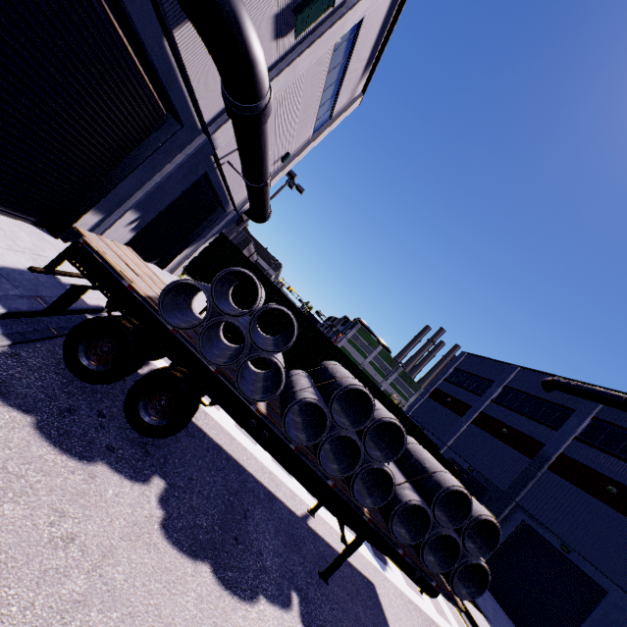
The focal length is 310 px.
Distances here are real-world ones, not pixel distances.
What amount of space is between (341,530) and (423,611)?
523cm

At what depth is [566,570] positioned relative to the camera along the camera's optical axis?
1639cm

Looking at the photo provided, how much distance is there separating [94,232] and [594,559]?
26.0 meters

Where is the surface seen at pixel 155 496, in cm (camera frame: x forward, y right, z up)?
(435, -219, -255)

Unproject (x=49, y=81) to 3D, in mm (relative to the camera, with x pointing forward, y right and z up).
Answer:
(5376, -4505, 3948)

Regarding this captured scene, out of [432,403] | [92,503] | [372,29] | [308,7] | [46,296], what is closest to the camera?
[92,503]

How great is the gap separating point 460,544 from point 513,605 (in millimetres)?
17531

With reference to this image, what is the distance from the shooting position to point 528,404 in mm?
25565

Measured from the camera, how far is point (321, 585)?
582 cm

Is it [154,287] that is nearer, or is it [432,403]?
[154,287]

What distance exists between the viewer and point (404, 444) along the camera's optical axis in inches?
228

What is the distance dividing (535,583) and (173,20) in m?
27.2

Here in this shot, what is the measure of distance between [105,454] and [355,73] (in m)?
18.0

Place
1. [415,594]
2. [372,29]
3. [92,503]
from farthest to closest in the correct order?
1. [372,29]
2. [415,594]
3. [92,503]

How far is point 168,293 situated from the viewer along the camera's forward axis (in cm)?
534

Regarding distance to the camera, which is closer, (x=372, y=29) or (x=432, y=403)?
(x=372, y=29)

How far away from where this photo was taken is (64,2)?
15.4 ft

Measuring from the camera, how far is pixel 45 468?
3.44 meters

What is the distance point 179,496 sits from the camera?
4.72 metres

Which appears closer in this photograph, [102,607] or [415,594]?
[102,607]

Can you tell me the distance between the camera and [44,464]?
3468 millimetres

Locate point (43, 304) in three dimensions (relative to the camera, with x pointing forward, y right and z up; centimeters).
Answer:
(529, -454, 14)

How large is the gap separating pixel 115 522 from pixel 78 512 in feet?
1.40
